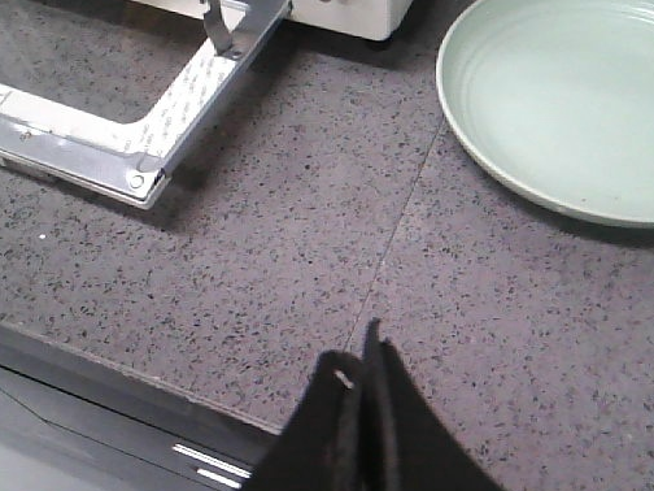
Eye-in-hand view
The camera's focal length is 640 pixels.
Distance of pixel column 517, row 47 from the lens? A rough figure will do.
About 0.40 m.
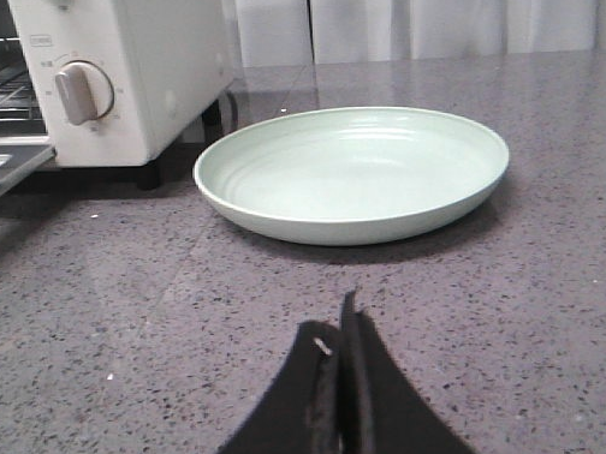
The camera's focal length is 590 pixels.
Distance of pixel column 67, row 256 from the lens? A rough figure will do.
About 0.35 m.
